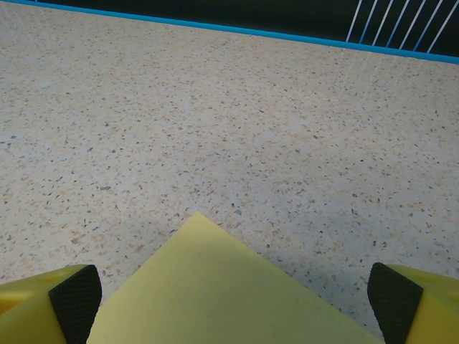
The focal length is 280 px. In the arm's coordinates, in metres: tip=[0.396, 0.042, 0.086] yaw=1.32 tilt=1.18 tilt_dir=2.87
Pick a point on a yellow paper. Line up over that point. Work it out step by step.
Yellow paper: at (204, 290)
Where the gripper would land: (227, 332)
Offset right in the image ≈ -0.014 m
Offset up in the image ≈ 0.023 m
Image right, in the arm's axes = (cos(yaw), sin(yaw)) = (cos(1.32), sin(1.32)) = (0.248, 0.969)
Image up, in the arm's axes = (-sin(yaw), cos(yaw)) = (-0.969, 0.248)
Move = offset right × image right + offset up × image up = -0.014 × (0.248, 0.969) + 0.023 × (-0.969, 0.248) = (-0.026, -0.008) m
Target = tip + move = (0.396, 0.042) + (-0.026, -0.008) = (0.370, 0.034) m
Length of the move = √((-0.026)² + (-0.008)²) = 0.027 m
Lined up before the move (within 0.02 m)? 0.027 ≥ 0.02, so no
